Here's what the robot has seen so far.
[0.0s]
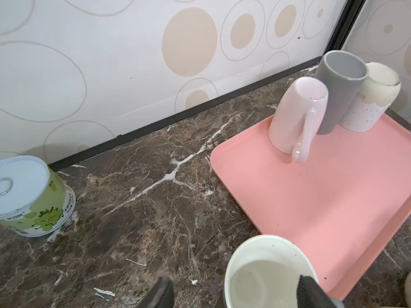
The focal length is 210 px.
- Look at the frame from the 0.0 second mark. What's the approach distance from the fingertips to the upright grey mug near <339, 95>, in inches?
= 11.5
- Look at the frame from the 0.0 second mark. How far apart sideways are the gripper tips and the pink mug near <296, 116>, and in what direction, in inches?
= right: 3.7
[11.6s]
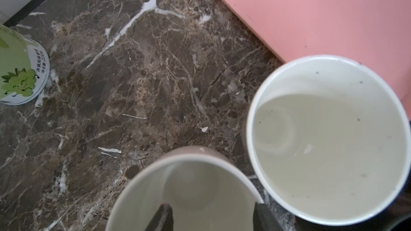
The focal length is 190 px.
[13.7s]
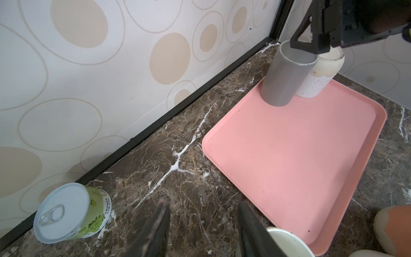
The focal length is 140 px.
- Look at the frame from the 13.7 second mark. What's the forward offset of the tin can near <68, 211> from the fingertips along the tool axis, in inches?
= 3.2
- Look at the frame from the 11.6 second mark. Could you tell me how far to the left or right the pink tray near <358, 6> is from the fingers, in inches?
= right: 6.2
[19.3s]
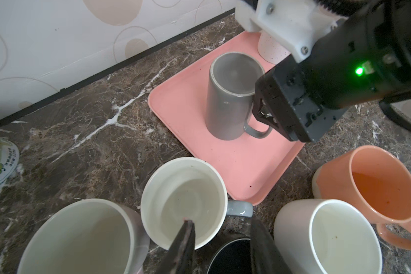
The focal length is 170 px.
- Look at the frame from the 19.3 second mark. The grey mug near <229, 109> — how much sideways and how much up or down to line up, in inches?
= right: 0.4 / up: 0.6
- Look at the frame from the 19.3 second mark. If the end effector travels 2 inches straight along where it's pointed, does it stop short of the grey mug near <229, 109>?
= Yes
